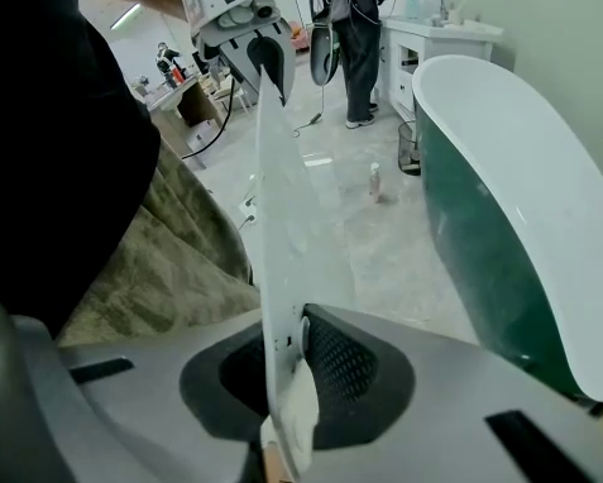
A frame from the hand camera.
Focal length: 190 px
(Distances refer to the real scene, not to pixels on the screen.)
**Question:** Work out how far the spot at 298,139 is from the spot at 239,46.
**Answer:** ~158.6 centimeters

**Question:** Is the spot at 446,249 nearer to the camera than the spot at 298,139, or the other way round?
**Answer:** the spot at 446,249

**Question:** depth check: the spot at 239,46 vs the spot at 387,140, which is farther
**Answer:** the spot at 387,140

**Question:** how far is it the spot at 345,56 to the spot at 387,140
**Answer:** ~75.9 centimeters

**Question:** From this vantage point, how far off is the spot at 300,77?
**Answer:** ~229.9 centimeters

